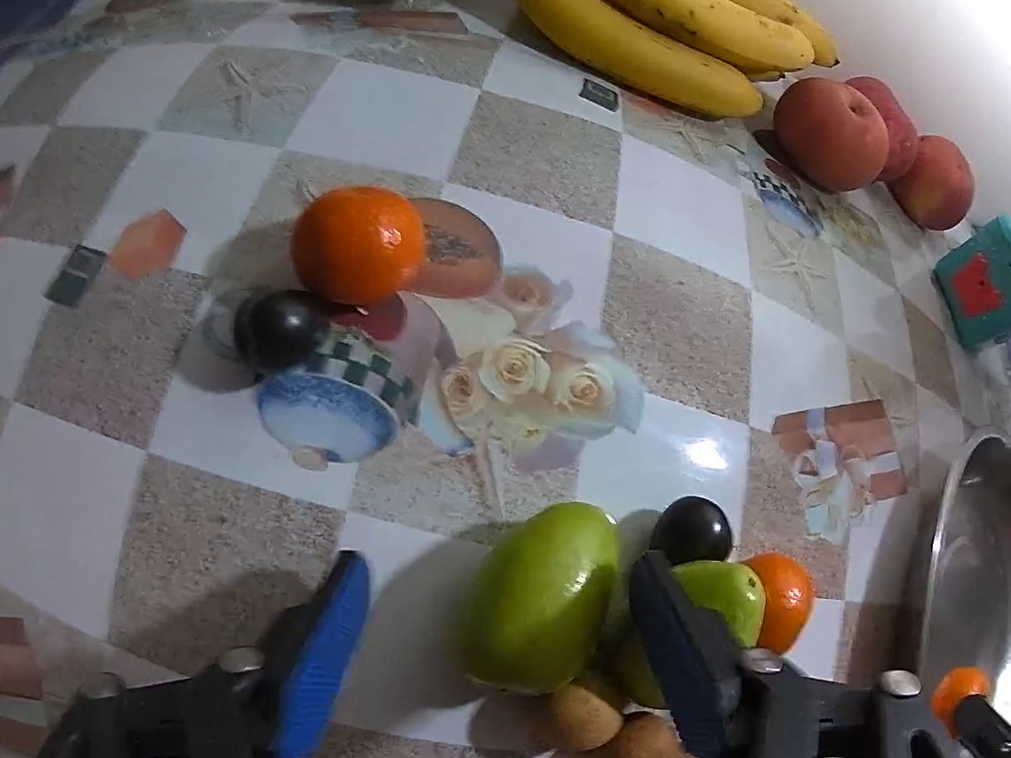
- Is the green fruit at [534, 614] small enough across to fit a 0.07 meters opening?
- Yes
